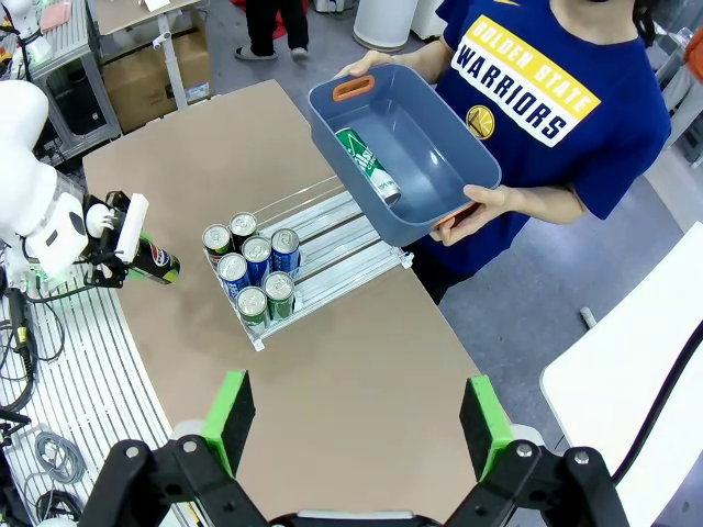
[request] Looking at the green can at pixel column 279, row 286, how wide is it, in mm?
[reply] Around 46 mm across.
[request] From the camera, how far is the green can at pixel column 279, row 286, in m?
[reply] Depth: 0.658 m.
